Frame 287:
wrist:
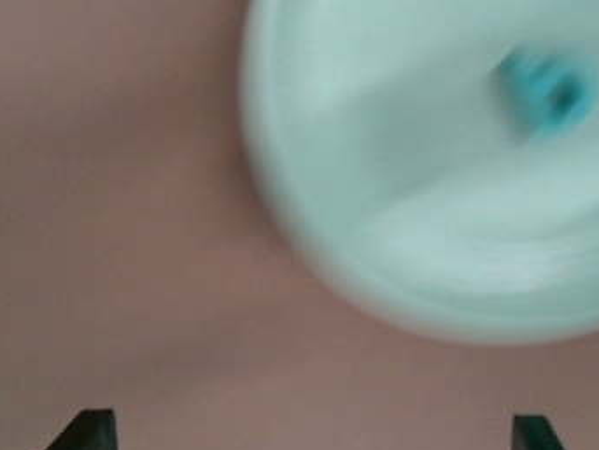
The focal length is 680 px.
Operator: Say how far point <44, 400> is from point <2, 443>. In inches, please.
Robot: 1.3
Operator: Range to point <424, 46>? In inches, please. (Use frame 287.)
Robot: 8.5
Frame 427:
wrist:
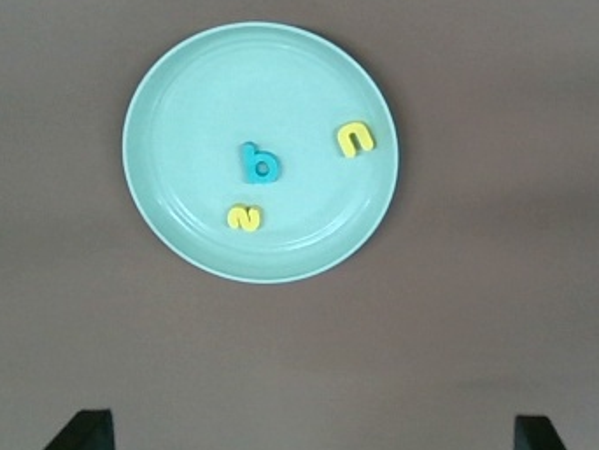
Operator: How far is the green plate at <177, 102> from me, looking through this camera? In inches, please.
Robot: 19.7
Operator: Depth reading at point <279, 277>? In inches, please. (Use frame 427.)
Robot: 21.0
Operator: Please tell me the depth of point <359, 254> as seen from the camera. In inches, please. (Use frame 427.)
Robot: 21.5
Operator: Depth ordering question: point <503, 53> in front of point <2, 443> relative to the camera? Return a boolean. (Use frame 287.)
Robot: True
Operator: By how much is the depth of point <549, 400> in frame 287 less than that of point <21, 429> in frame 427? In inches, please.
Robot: 13.0
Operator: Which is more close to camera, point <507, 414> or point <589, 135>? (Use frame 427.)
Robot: point <589, 135>
